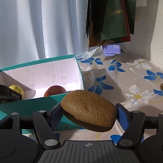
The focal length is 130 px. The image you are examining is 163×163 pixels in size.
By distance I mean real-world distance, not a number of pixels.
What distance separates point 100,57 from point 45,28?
1.005ft

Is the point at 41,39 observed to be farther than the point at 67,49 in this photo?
No

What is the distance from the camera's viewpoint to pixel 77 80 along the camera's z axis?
1.478ft

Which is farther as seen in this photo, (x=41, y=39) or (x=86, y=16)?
(x=41, y=39)

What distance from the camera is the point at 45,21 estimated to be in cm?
50.1

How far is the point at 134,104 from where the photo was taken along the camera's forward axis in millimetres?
327

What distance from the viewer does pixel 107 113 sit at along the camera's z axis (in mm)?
115

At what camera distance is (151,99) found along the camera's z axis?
12.97 inches

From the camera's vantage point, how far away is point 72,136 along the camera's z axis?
26.6cm

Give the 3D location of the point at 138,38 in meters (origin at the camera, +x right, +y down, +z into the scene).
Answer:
(0.268, -0.206, 0.538)

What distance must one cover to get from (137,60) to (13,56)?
570 millimetres

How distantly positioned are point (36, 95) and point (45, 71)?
0.294 ft

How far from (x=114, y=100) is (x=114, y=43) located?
0.216 m

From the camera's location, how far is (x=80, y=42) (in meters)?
0.622

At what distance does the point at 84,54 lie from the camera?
0.649m

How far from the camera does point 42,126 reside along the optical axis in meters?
0.074

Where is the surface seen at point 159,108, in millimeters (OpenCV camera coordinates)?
(211, 76, 294)

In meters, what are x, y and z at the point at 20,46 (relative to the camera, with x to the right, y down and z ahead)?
(-0.280, -0.153, 0.513)

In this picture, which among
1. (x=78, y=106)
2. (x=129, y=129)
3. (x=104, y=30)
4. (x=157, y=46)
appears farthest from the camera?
(x=157, y=46)

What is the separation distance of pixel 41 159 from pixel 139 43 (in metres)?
0.618

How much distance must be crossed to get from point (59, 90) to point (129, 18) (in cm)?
31.8

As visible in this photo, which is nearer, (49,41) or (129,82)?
(129,82)

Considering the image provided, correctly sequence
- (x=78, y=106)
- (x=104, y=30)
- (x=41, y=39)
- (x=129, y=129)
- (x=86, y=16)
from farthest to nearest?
(x=41, y=39) → (x=104, y=30) → (x=86, y=16) → (x=78, y=106) → (x=129, y=129)
